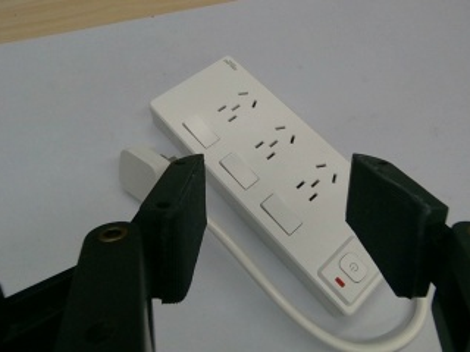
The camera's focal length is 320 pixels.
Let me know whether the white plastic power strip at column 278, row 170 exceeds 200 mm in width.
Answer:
no
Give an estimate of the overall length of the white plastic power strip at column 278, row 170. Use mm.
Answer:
about 209 mm
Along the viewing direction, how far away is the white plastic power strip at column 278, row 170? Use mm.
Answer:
about 237 mm
